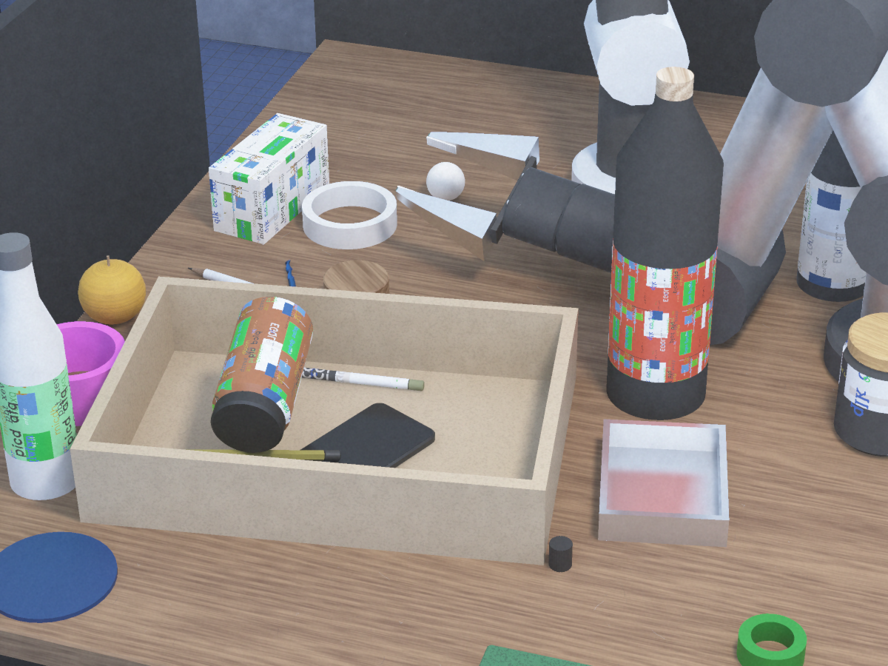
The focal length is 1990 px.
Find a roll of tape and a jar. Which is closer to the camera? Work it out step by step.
Roll of tape: pixel (349, 231), depth: about 196.1 cm
Jar: pixel (261, 374), depth: about 161.2 cm
Depths: 161.2 < 196.1
Closer: jar
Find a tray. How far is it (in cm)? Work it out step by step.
Pixel: (664, 483)
Edges: (601, 480), (727, 486)
Size in the image = sqrt((727 - 601)^2 + (486 - 480)^2) = 126 px
Actual size: about 10.2 cm
Depth = focal length * actual size / size in the image = 1990 * 10.2 / 126 = 161.1 cm
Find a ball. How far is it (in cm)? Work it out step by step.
Pixel: (445, 180)
Edges: (426, 181), (464, 181)
Size in the image = 464 - 426 = 38 px
Actual size: about 3.9 cm
Depth = focal length * actual size / size in the image = 1990 * 3.9 / 38 = 204.2 cm
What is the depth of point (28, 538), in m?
1.598
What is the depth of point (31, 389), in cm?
158.4
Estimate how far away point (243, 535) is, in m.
1.601
